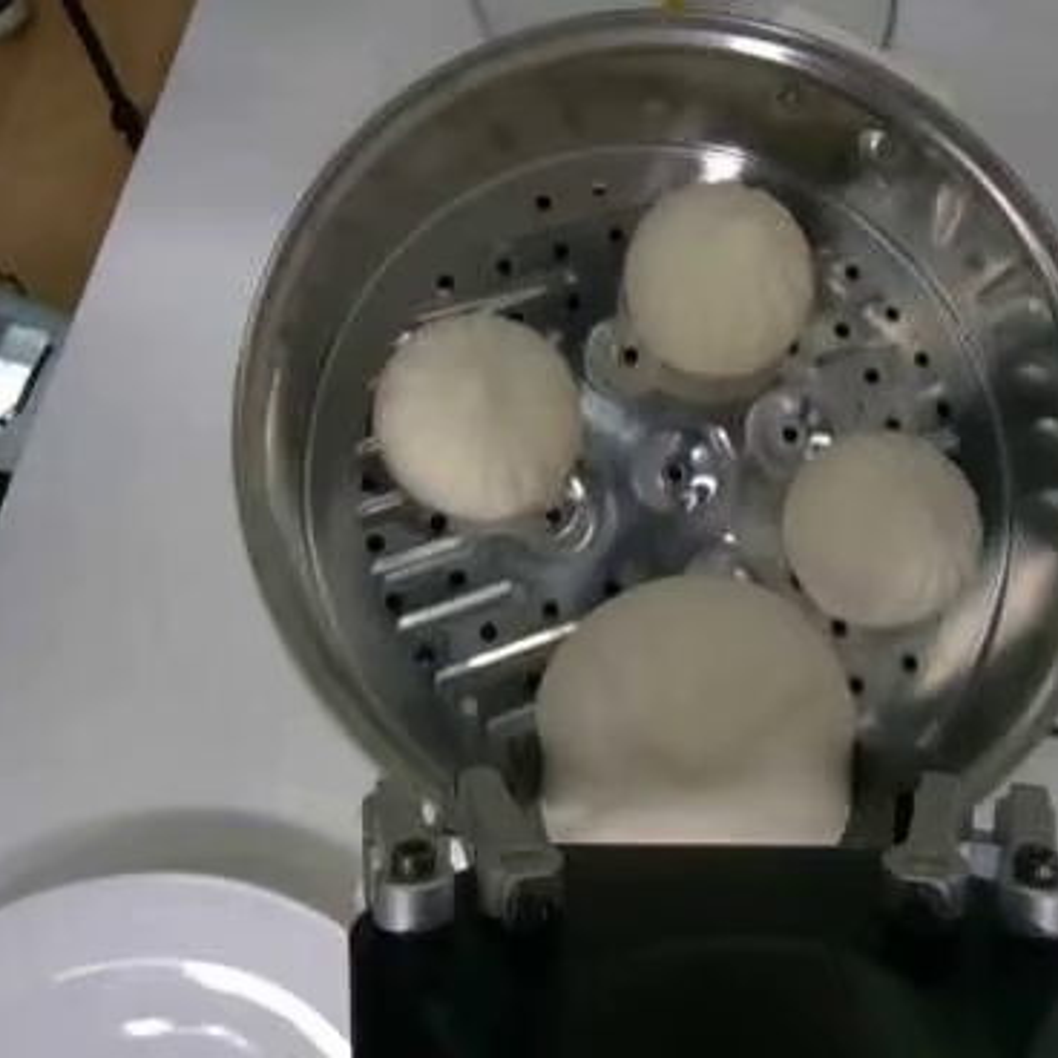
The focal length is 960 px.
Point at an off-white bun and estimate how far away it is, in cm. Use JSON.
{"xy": [475, 386], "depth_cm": 32.7}
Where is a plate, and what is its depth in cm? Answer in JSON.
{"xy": [136, 964], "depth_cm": 42.8}
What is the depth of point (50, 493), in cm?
48.5
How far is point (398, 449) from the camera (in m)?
0.334
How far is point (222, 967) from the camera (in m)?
0.432
